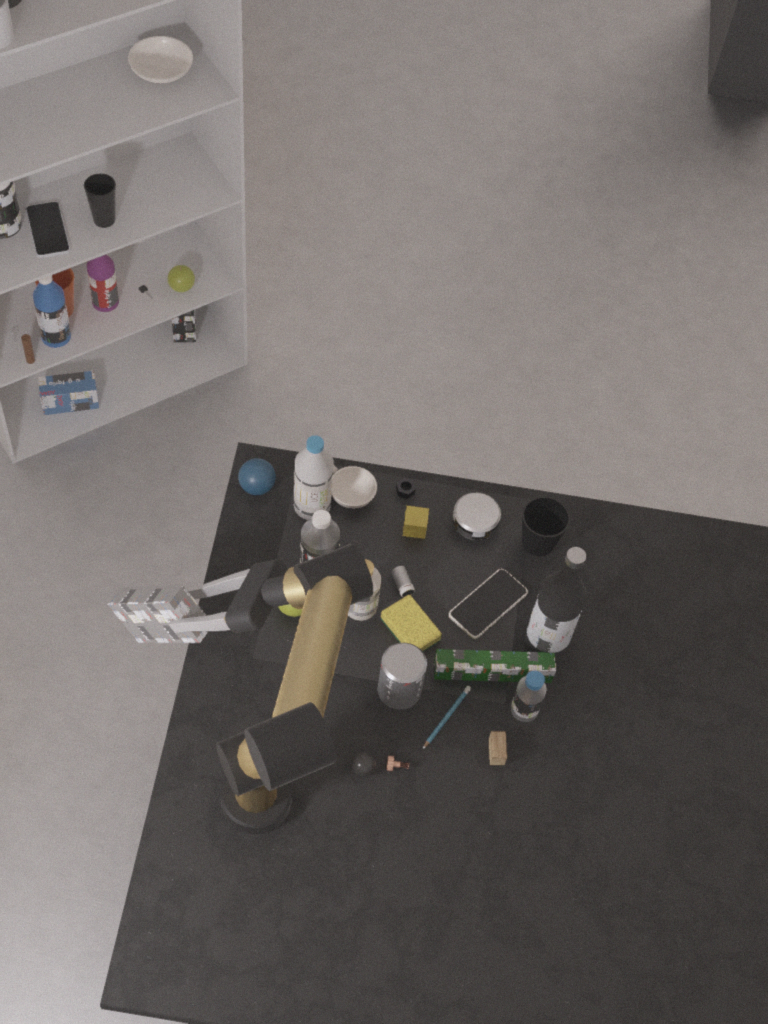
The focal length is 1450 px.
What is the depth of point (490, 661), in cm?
244.4
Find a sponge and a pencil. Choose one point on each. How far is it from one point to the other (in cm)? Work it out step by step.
Sponge: at (411, 624), depth ≈ 249.4 cm
Pencil: at (447, 716), depth ≈ 242.8 cm
Offset across the image ≈ 16.0 cm
Depth offset = 249.4 − 242.8 = 6.6 cm
Total distance = √(offset across the image² + depth offset²) = √(16.0² + 6.6²) = 17.3 cm
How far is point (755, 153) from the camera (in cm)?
430.4
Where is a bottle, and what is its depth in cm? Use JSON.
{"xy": [529, 696], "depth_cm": 236.8}
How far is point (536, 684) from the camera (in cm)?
235.0
